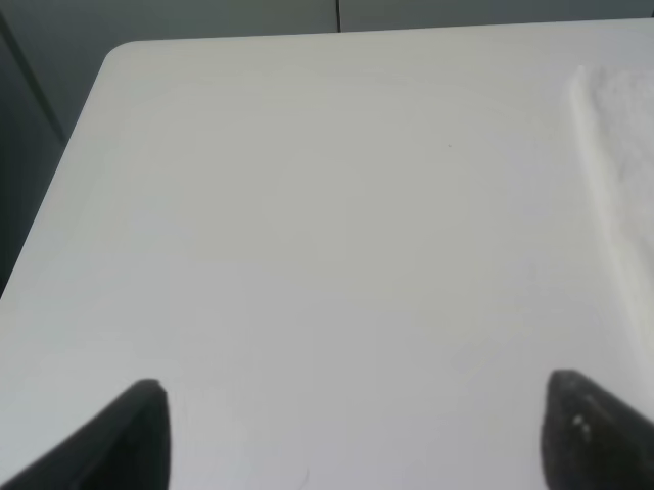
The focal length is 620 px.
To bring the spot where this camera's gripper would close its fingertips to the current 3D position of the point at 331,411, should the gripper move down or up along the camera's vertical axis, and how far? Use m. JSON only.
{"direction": "down", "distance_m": 0.071}

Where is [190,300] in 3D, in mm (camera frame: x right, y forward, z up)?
(-101, 439, -37)

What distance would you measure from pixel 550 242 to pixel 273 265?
0.207 m

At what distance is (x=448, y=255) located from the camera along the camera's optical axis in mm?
459

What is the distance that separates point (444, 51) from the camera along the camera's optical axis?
24.45 inches

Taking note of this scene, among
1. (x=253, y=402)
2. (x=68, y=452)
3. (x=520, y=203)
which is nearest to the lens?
(x=68, y=452)

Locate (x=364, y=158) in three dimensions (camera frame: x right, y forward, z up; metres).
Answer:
(0.027, 0.527, 0.077)

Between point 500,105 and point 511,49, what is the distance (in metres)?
0.090

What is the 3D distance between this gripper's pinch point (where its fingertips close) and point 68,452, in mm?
53

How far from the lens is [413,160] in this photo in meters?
0.524

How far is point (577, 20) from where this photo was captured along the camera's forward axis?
710 millimetres

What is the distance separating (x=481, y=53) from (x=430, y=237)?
0.808ft

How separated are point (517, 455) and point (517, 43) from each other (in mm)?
425

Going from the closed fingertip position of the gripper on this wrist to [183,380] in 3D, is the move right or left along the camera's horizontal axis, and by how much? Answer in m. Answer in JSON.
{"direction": "left", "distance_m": 0.099}

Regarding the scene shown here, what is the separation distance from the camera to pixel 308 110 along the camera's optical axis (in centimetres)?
56.9

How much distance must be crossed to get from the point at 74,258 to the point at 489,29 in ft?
1.509

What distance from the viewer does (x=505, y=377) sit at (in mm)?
396

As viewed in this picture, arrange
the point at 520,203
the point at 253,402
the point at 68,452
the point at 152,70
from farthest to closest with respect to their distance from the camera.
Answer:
the point at 152,70
the point at 520,203
the point at 253,402
the point at 68,452

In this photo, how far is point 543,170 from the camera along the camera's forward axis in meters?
0.511

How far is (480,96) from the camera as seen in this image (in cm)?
57.5

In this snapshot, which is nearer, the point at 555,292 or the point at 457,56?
the point at 555,292

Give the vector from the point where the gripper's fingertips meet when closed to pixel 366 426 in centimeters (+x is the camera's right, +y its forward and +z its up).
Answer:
(1.7, 25.4, -7.8)

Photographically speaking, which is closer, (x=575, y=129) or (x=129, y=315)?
(x=129, y=315)

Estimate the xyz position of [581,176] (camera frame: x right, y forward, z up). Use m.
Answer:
(0.202, 0.507, 0.059)

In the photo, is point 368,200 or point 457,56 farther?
point 457,56

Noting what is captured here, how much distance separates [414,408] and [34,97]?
0.695 metres

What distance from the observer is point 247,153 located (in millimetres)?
535
